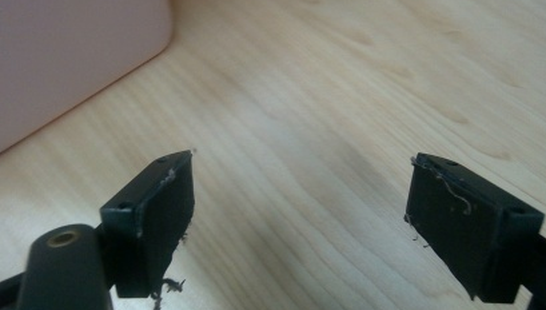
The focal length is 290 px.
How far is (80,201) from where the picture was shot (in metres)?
0.144

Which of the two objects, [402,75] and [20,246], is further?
[402,75]

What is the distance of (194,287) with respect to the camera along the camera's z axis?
0.137m

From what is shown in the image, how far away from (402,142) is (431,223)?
0.104 m

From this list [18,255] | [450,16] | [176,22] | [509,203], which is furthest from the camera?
[450,16]

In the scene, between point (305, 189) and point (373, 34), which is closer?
point (305, 189)

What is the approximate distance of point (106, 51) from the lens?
15.1 centimetres

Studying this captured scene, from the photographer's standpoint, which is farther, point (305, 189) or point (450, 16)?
point (450, 16)

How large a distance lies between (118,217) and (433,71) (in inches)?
8.59

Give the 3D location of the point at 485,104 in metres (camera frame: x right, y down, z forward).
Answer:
(0.148, -0.035, 0.201)

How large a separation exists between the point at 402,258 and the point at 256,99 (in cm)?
12.2

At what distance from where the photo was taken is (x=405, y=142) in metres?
0.182

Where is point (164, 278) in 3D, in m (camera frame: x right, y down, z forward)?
(-0.051, 0.059, 0.137)

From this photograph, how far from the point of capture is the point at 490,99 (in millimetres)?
204

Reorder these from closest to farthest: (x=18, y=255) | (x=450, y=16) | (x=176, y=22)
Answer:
(x=18, y=255) → (x=176, y=22) → (x=450, y=16)

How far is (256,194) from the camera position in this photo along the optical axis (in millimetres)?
158

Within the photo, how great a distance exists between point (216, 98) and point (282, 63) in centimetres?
5.0

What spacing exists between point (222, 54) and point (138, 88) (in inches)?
2.22

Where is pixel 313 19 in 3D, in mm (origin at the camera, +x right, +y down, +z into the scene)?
(29, -98, 209)

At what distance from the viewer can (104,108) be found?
164mm

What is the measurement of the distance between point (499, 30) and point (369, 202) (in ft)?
0.625

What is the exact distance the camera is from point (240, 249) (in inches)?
5.76

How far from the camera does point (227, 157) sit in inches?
6.42
